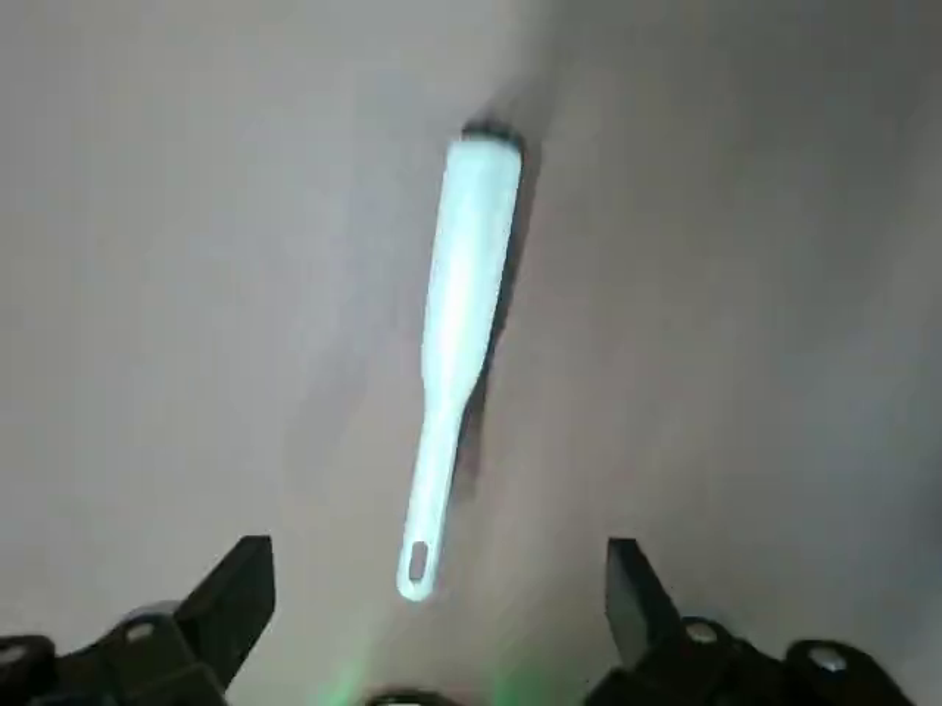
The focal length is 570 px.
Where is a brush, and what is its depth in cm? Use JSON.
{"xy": [464, 294], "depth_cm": 31.8}
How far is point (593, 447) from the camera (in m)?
0.404
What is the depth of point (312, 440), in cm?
41.5
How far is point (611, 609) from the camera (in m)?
0.133
